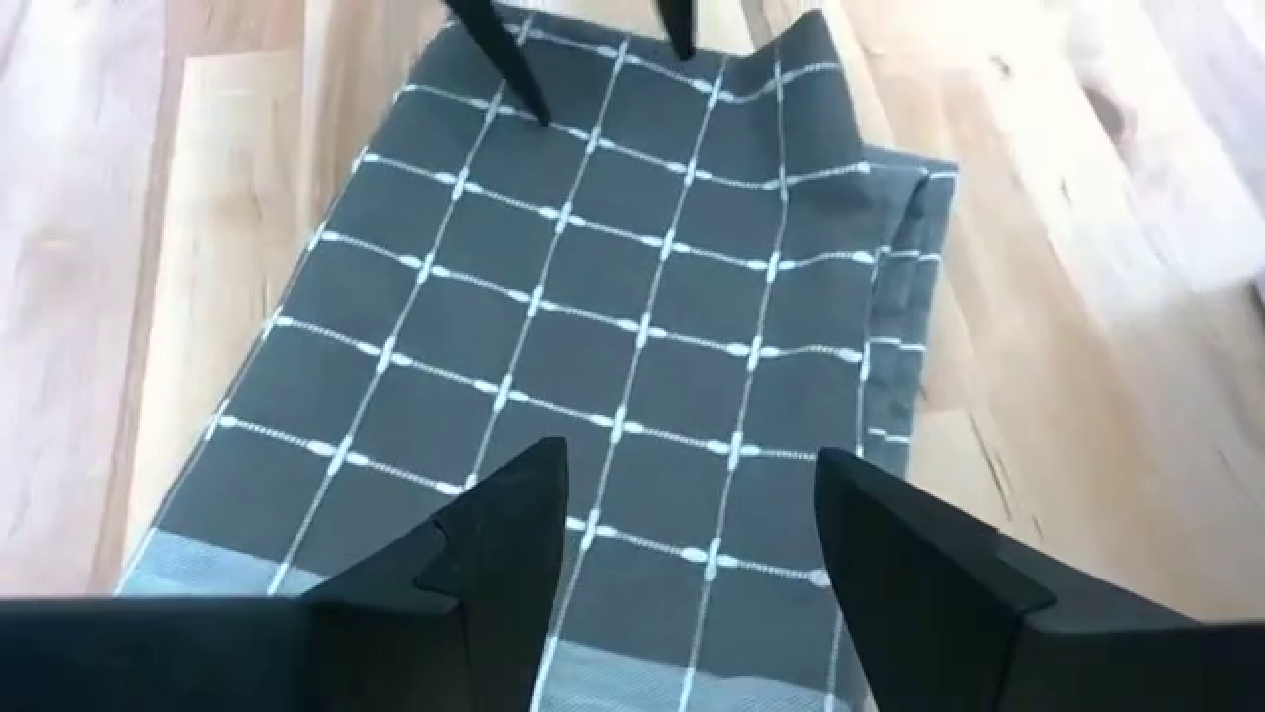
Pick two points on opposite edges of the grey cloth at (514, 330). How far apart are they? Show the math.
True size ≈ 19.8 cm
Opposite edges: (289, 291), (914, 402)
Size in pixels = √((914 − 289)² + (402 − 291)²) = 635 px
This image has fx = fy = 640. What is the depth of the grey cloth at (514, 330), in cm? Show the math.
Distance = focal length × true size ÷ size in pixels = 640 × 19.8 ÷ 635 = 20.0 cm
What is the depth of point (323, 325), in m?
0.20
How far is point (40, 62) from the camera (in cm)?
23.2
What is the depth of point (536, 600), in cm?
8.4
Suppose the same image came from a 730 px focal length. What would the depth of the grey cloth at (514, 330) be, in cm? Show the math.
Distance = focal length × true size ÷ size in pixels = 730 × 19.8 ÷ 635 = 22.8 cm
